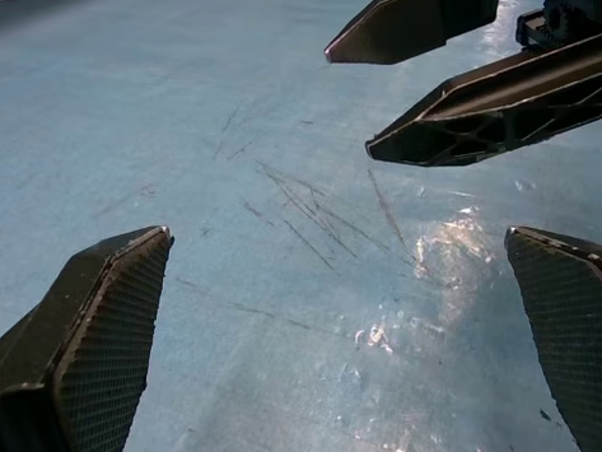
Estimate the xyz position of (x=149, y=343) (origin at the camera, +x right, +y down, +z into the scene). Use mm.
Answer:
(-28, 22, 94)

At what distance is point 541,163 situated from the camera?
257 millimetres

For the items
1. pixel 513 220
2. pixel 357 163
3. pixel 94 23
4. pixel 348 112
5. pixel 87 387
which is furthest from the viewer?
pixel 94 23

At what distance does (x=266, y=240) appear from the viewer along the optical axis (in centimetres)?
21.6

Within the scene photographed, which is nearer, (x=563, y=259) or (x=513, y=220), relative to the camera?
(x=563, y=259)

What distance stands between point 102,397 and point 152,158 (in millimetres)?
218

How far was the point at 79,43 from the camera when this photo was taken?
44.1cm

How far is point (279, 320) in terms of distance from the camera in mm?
180

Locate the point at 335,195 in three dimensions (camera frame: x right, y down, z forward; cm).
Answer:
(1.6, -1.5, 24.0)

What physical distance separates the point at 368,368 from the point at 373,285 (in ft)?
0.12

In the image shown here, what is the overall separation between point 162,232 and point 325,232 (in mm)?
125

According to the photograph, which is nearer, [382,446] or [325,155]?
[382,446]

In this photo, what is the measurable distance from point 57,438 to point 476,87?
13.1 centimetres

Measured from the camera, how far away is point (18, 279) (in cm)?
20.2

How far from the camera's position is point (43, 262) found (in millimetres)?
209

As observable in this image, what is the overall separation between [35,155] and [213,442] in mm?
213

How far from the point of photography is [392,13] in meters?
0.19

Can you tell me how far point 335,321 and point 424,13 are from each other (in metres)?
0.12

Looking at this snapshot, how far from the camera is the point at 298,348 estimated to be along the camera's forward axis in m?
0.17

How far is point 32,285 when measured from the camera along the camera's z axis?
0.20 meters

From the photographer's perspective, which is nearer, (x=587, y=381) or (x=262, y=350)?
(x=587, y=381)

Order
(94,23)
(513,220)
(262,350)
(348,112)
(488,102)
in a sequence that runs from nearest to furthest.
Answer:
(488,102), (262,350), (513,220), (348,112), (94,23)

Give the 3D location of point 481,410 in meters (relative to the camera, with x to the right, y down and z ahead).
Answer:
(0.054, 0.055, 0.152)
